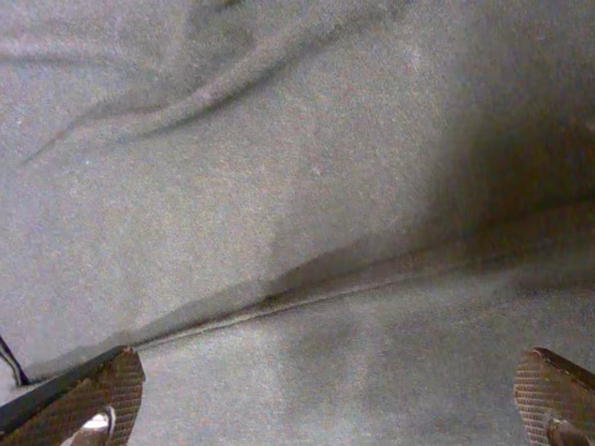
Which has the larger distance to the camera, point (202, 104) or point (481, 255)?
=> Point (202, 104)
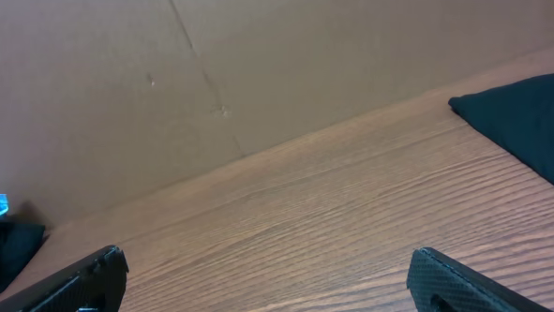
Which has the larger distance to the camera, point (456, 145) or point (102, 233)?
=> Point (102, 233)
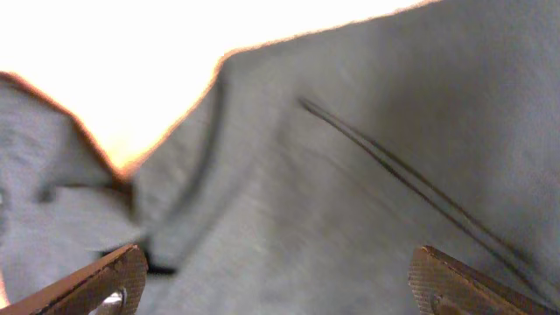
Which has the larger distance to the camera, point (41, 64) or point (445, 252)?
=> Point (41, 64)
